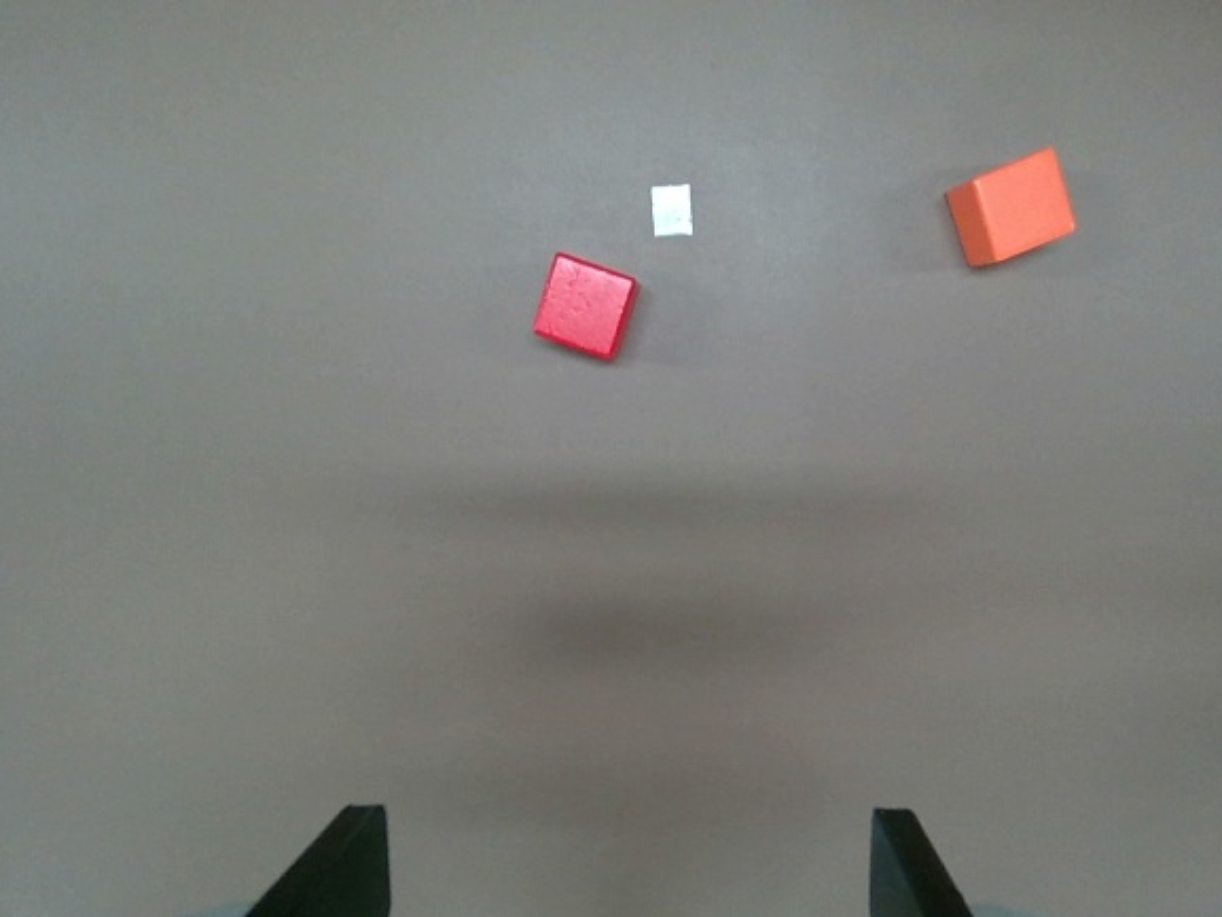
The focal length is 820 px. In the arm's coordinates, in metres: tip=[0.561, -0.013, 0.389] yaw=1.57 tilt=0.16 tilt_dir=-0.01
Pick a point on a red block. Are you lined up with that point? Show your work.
Red block: pixel (585, 297)
Where the gripper would land: (668, 464)
Offset right in the image: about -0.046 m
Offset up in the image: about 0.109 m
Image right, in the arm's axes = (cos(yaw), sin(yaw)) = (cos(1.57), sin(1.57)) = (0.001, 1.000)
Image up, in the arm's axes = (-sin(yaw), cos(yaw)) = (-1.000, 0.001)
Move = offset right * image right + offset up * image up = -0.046 * (0.001, 1.000) + 0.109 * (-1.000, 0.001) = (-0.109, -0.046) m
Goal = tip + move = (0.561, -0.013) + (-0.109, -0.046) = (0.452, -0.059) m
Distance to move = sqrt((-0.109)^2 + (-0.046)^2) = 0.118 m
Lined up (within 0.02 m)? 0.118 >= 0.02, so no
